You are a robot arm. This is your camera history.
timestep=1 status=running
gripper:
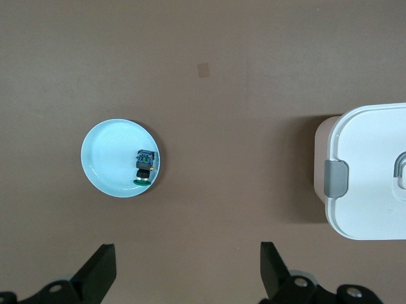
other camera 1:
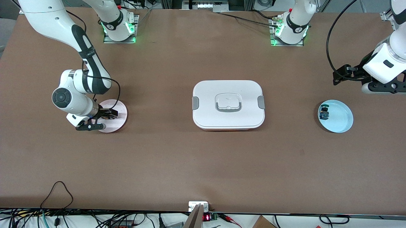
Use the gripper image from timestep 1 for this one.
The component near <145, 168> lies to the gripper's left.
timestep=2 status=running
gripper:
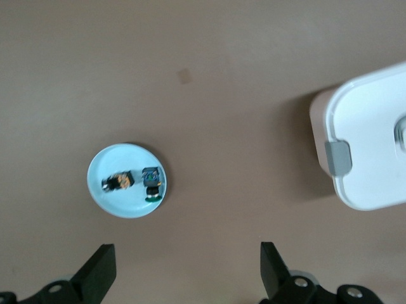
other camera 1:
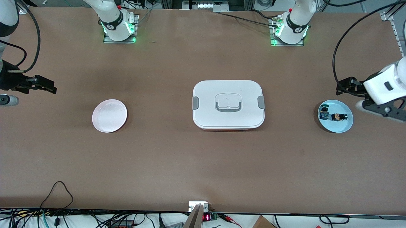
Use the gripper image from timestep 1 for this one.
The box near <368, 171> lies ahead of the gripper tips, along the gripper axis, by 24.5cm.
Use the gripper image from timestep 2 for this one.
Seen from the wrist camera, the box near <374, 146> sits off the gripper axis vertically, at 5.5cm up.
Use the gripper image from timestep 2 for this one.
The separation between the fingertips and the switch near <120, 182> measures 43.7cm.
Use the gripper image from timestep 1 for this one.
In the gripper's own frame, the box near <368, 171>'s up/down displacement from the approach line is 1.3cm up.
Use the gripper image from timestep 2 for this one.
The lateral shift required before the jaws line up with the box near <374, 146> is 29.4cm to the right.
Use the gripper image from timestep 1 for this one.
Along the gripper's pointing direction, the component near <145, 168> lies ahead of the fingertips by 38.8cm.
